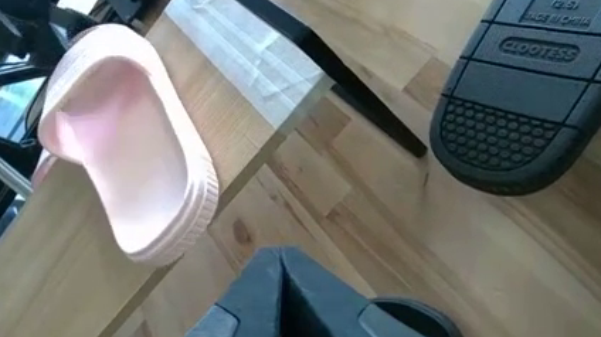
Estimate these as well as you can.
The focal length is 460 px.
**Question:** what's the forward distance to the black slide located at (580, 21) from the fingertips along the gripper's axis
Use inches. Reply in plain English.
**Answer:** Projected onto the approach axis, the distance from the fingertips to the black slide located at (580, 21) comes to 6.8 in.

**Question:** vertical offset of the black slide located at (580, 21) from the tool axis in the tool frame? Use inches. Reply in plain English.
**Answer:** For the arm to point straight at the black slide located at (580, 21), its up/down shift in the gripper's own frame is 2.1 in up.

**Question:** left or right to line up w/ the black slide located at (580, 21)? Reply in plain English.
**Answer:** Relative to my fingers, the black slide located at (580, 21) is on my right.

